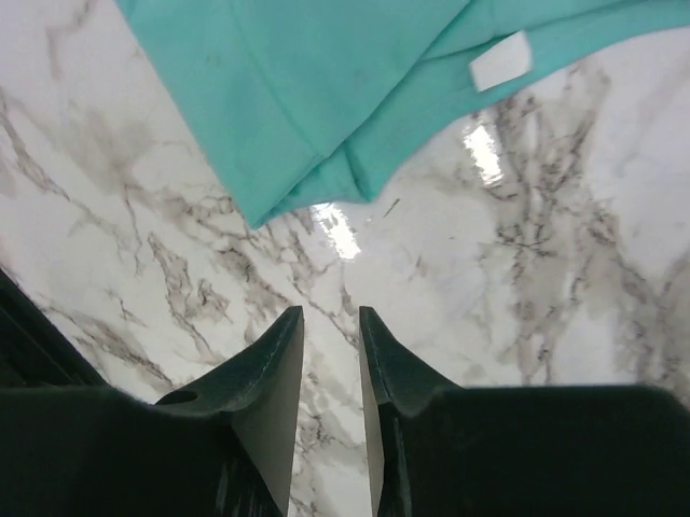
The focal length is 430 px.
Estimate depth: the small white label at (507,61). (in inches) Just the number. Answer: 7.5
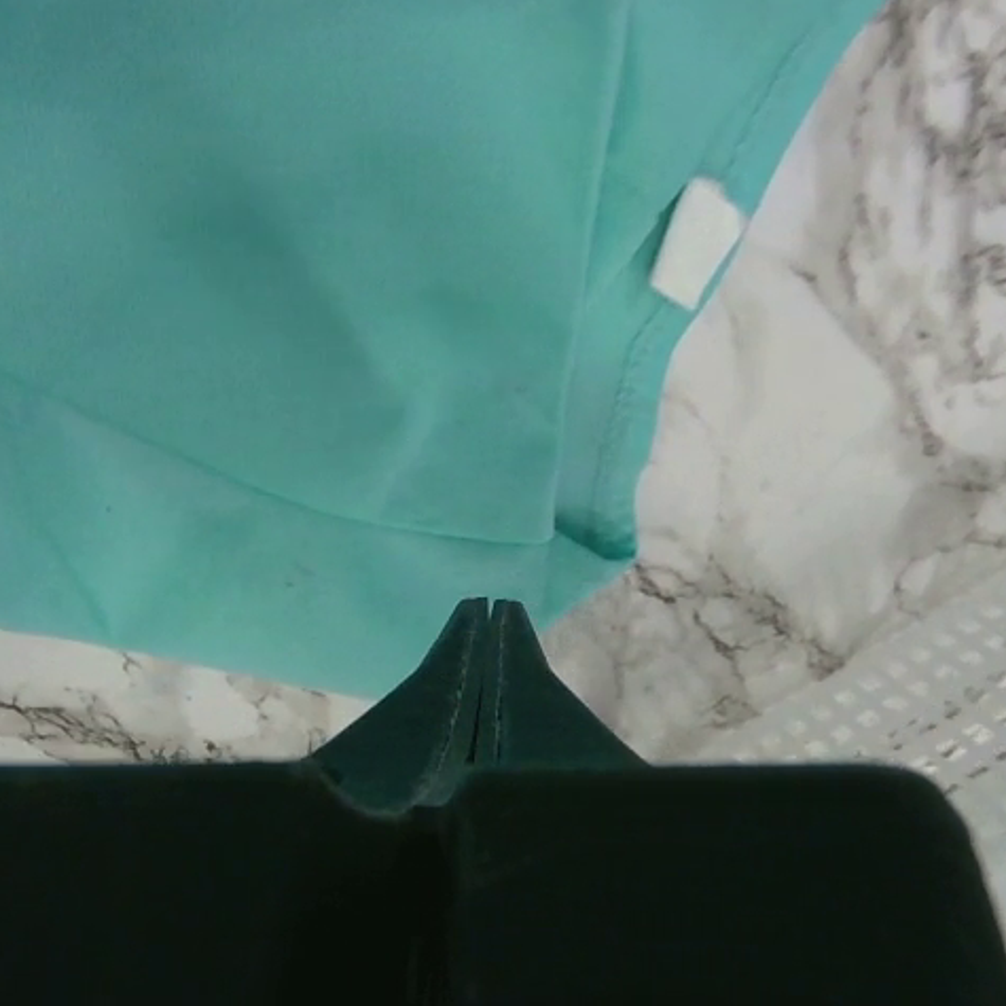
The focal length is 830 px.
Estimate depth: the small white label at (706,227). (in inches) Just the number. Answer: 7.9
